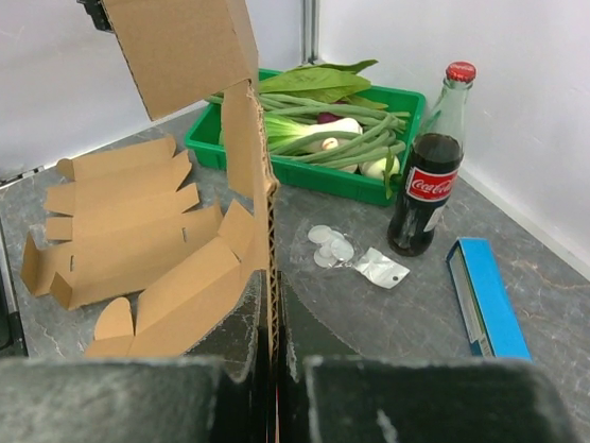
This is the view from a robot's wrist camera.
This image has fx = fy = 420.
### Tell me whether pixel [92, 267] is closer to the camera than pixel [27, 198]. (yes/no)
yes

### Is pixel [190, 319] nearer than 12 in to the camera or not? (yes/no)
no

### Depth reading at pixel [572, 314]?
That's 21.6 in.

